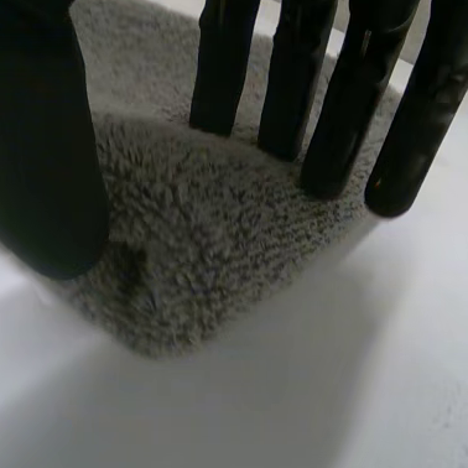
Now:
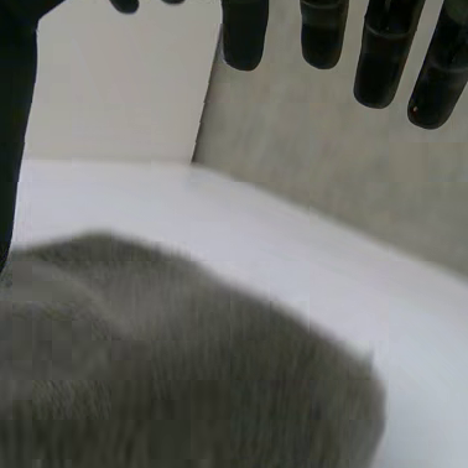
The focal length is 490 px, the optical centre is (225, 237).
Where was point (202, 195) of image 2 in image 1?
out of view
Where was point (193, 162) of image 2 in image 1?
out of view
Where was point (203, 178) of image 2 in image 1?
out of view
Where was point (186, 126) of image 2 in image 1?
out of view
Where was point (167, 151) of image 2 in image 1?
out of view
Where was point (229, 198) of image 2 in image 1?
out of view
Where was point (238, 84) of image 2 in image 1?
out of view
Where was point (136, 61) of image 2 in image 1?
out of view
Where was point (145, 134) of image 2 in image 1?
out of view
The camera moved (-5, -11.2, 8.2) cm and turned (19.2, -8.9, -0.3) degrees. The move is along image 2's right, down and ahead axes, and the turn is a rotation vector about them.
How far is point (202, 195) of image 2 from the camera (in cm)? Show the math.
Match in image 1: out of view, so can't triangulate
Depth: about 71.9 cm
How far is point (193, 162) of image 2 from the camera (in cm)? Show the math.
Match in image 1: out of view, so can't triangulate
Depth: about 94.2 cm
